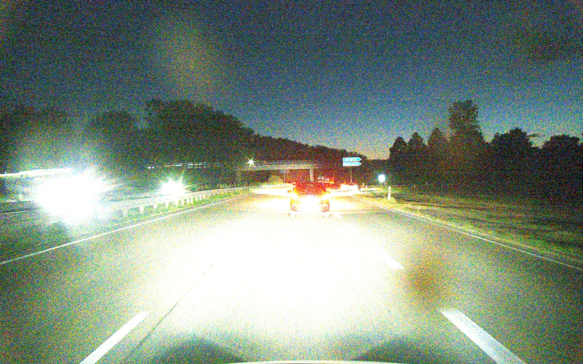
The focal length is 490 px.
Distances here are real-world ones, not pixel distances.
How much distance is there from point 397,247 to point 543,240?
349cm

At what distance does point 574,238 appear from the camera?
1277 cm

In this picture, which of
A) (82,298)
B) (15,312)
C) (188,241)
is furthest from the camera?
(188,241)

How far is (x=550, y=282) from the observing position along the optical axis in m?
7.67

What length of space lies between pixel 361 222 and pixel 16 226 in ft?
38.0

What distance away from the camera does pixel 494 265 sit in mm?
9205

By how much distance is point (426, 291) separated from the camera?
693 cm

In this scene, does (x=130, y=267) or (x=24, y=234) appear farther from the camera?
(x=24, y=234)

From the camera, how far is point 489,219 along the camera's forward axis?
66.6 feet

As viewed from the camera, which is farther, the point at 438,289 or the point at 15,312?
the point at 438,289

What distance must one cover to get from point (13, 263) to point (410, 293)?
7003 mm

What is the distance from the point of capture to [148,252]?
1032 centimetres

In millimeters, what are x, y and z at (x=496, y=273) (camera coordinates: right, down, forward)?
(3428, 1544, 8394)

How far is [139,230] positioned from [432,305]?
34.9 ft

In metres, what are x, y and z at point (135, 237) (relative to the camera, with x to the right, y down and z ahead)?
(-4.20, 1.47, 12.83)

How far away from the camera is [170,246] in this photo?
37.2 feet

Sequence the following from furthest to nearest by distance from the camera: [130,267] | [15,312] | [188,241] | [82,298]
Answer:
[188,241]
[130,267]
[82,298]
[15,312]

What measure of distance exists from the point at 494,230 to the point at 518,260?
15.9ft

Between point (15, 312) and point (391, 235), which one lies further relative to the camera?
point (391, 235)

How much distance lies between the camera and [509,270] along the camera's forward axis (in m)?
8.76

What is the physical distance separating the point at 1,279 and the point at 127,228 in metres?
7.68

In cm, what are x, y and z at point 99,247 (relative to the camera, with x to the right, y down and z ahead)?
(-443, 146, 1105)

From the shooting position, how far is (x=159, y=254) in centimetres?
1010
